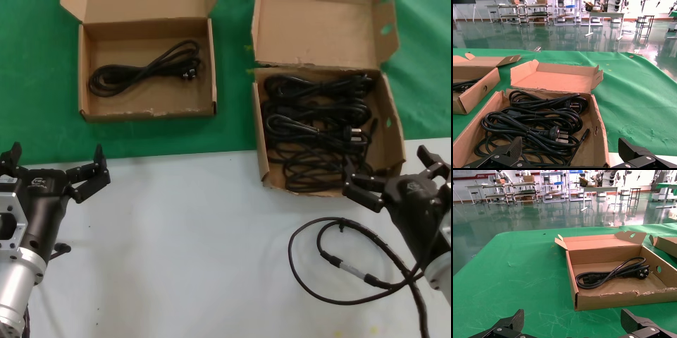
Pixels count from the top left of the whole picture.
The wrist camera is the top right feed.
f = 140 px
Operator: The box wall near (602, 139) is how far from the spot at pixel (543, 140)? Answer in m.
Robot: 0.103
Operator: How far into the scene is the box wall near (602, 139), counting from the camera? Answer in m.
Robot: 0.221
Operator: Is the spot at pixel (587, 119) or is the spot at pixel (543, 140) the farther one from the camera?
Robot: spot at pixel (587, 119)
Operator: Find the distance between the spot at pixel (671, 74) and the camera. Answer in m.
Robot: 1.763
